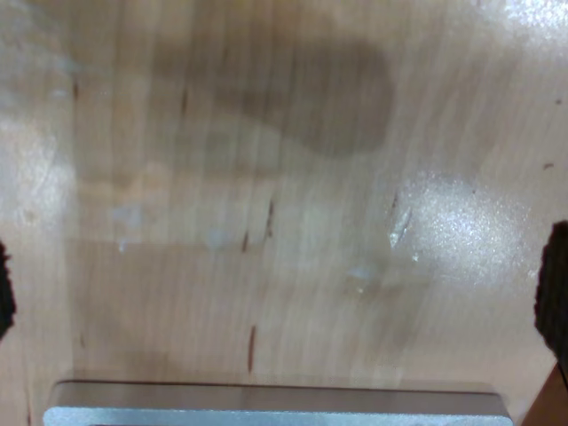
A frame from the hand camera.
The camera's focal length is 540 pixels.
What's the camera depth reading for pixel (351, 215)? Approximately 0.134 m
the camera and pixel (253, 163) less than 0.09 m apart? Answer yes or no. No
Estimate how far from the lens pixel (328, 232) is. Approximately 0.136 m
does pixel (27, 86) exceed 0.17 m in distance from the camera
Answer yes or no. No
What's the z-distance of pixel (428, 158) from the camera? Approximately 0.128 m
